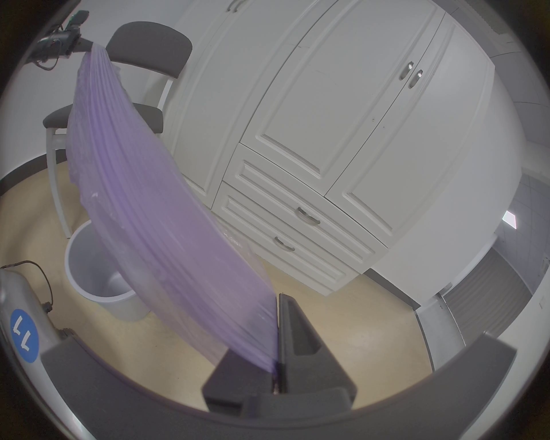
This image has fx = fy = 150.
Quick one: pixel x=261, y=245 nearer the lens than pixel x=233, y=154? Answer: no
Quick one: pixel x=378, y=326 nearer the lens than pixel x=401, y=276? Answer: yes
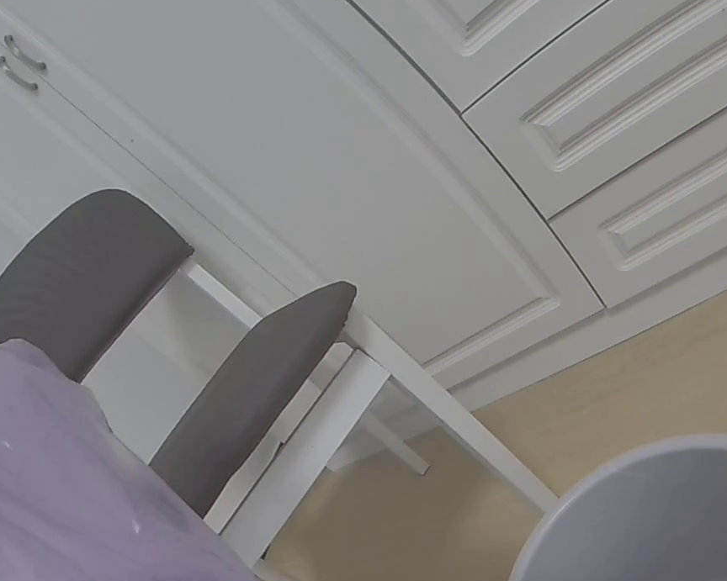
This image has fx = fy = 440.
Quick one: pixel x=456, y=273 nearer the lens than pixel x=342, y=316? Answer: no
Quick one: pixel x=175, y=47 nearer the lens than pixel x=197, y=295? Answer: yes
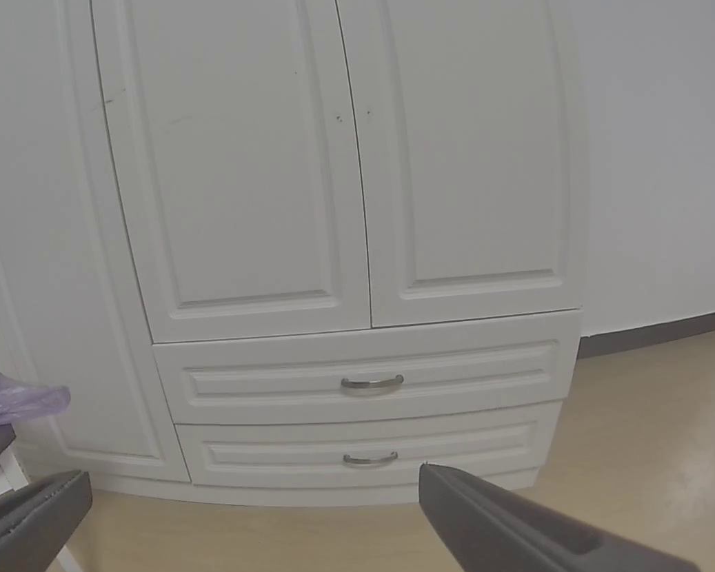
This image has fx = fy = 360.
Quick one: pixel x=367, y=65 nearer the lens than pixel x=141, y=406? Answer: yes
